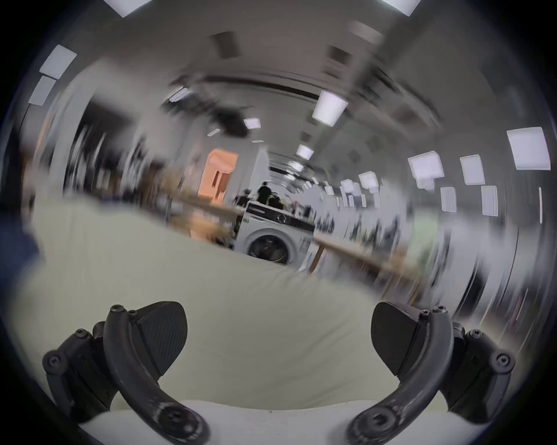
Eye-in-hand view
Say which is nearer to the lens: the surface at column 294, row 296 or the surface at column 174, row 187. surface at column 294, row 296
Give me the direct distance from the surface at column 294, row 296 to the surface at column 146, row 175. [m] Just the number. 4.90
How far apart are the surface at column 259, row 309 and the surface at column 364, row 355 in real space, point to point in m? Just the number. 0.36
